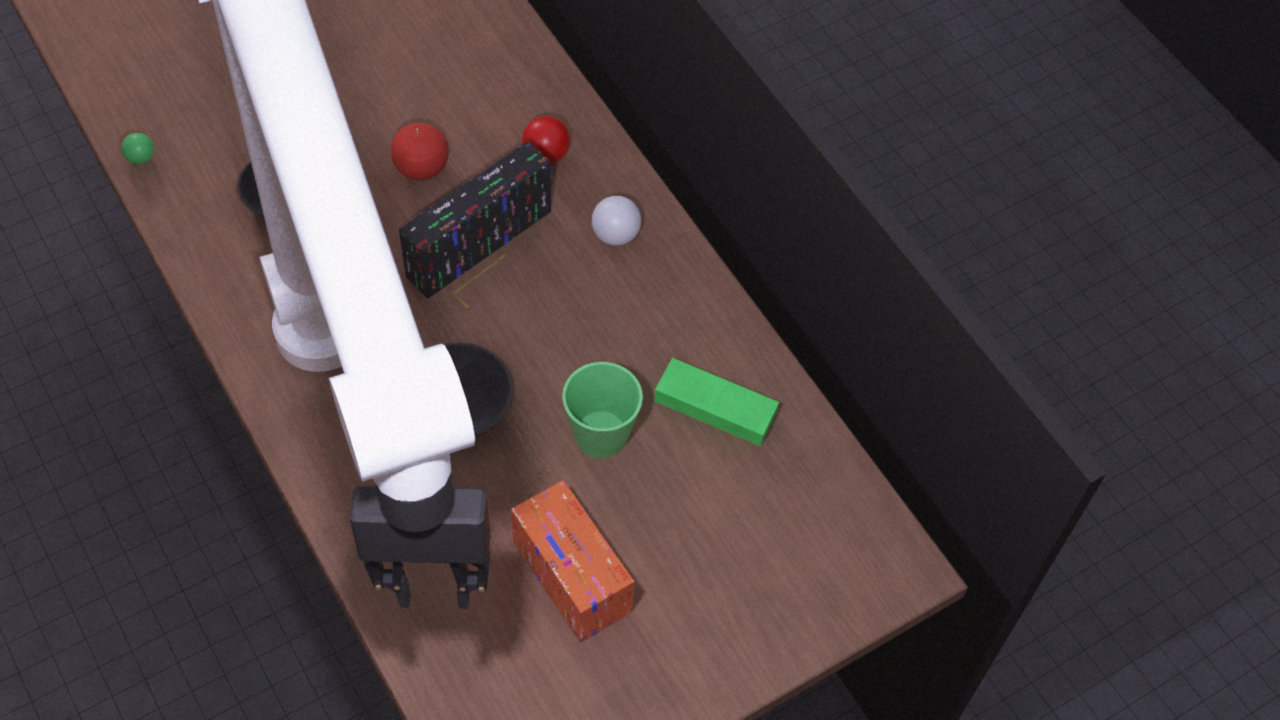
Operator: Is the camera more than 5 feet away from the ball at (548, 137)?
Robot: yes
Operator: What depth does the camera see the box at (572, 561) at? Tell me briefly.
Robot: I'd say 5.4 feet.
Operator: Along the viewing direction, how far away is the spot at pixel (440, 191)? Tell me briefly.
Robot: Close to 6.4 feet.
